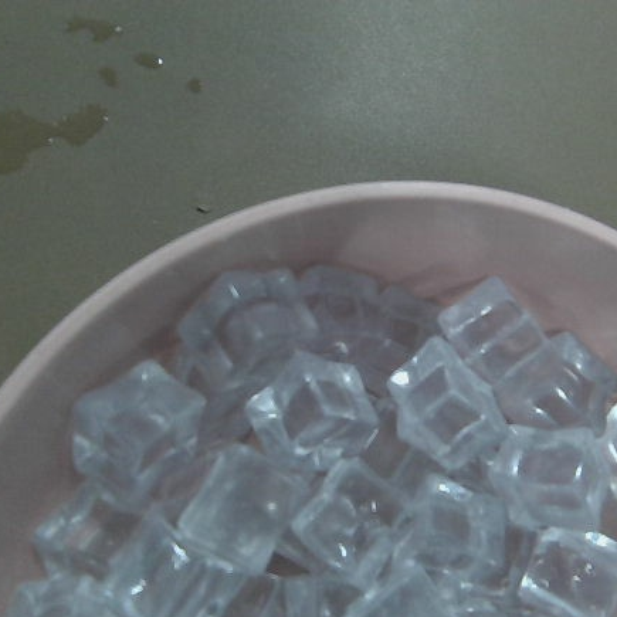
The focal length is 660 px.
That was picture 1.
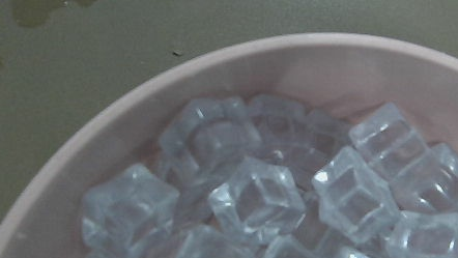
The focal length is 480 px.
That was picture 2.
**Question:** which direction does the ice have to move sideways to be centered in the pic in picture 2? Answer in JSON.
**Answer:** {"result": "left"}

